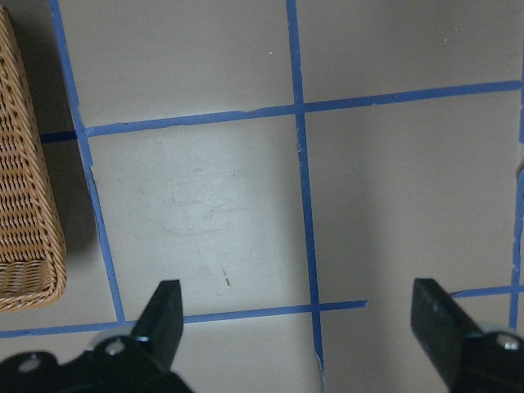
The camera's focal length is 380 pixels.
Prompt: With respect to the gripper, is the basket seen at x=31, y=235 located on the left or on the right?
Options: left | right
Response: left

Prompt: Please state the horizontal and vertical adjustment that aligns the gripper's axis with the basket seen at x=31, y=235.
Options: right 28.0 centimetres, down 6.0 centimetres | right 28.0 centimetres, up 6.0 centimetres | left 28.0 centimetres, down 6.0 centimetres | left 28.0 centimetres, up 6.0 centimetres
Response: left 28.0 centimetres, down 6.0 centimetres

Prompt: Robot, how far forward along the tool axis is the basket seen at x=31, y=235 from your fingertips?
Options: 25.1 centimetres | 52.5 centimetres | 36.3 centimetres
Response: 25.1 centimetres

